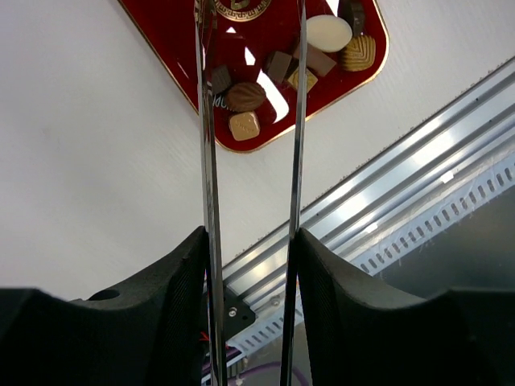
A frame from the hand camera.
fingertip approach offset of the red tray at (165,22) (cm) = 19
lateral correction for the red tray (cm; count right as positive) = -7
the chocolate at (244,125) approach depth from fingertips (cm) = 14
remaining end effector advance to the gold emblem at (236,14) (cm) = 19
